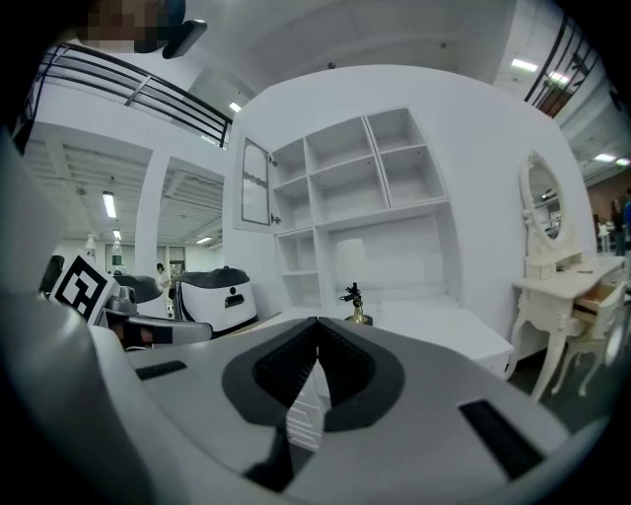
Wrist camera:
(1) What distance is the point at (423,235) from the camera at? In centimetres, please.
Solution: 66.6 cm
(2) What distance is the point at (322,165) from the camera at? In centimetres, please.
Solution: 91.0 cm
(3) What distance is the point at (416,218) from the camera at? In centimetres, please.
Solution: 68.2 cm
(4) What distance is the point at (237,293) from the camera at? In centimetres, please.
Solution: 88.7 cm
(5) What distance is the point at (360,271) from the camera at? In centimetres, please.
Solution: 79.8 cm
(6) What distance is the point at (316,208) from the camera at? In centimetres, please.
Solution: 79.7 cm
